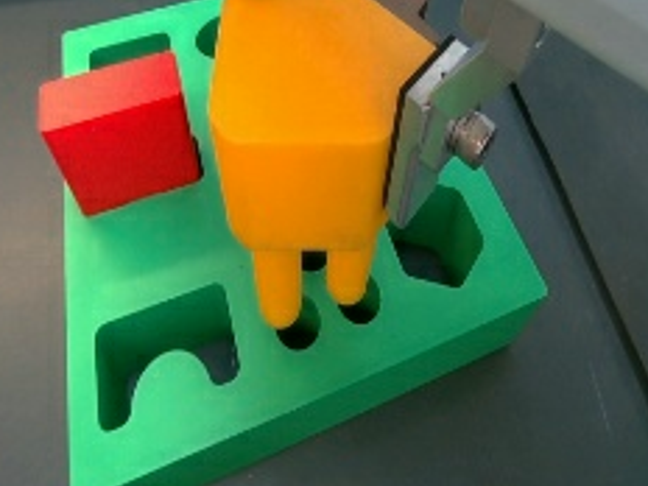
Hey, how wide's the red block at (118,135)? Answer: roughly 0.062 meters
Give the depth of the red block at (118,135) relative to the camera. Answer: roughly 0.204 meters
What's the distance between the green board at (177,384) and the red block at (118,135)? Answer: roughly 0.090 meters
